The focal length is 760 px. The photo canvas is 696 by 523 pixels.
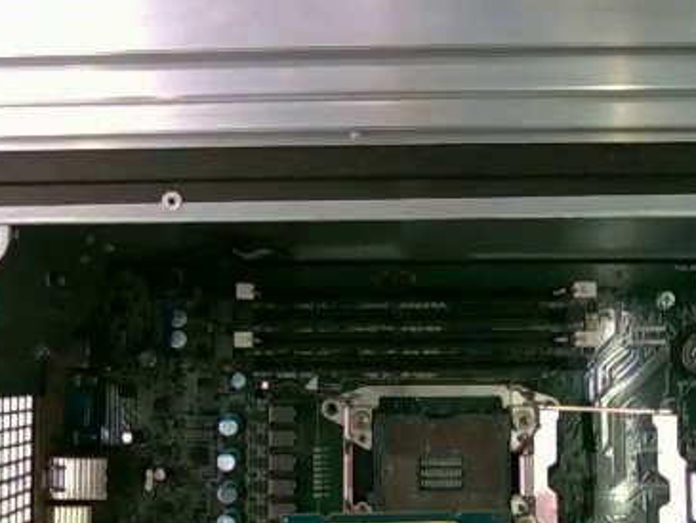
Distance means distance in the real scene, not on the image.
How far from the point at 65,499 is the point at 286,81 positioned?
214 millimetres

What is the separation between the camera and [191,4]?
0.376 m

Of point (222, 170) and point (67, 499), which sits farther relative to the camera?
point (67, 499)

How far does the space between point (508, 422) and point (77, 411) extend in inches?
7.33

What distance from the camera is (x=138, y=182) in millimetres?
190

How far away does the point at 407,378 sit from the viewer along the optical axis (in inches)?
12.93

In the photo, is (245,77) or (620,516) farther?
(245,77)

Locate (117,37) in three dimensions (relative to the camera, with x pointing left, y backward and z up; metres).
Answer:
(0.113, -0.376, 0.110)

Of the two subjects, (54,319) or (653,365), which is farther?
(653,365)

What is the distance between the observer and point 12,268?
22.0cm

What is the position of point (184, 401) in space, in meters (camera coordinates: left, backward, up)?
(0.072, -0.330, -0.062)

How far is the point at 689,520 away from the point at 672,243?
104mm

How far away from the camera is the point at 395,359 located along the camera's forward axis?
0.329m

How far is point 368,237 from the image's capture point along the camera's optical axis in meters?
0.291

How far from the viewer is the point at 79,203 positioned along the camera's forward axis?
18.9 cm

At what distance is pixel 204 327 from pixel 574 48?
21.8 centimetres

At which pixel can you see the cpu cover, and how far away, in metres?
[611,483], 0.321 metres

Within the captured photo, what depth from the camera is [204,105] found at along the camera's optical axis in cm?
36.9
